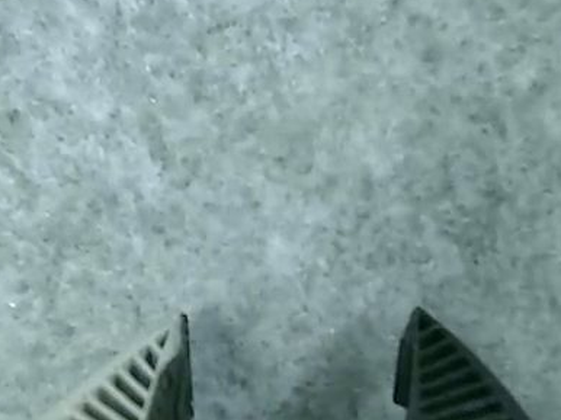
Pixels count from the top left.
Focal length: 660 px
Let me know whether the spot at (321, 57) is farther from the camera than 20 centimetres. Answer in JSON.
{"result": false}
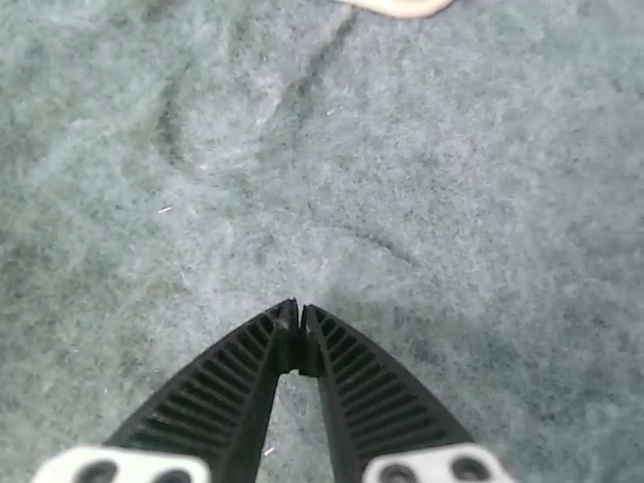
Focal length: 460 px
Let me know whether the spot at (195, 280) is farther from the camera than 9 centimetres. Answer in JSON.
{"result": true}
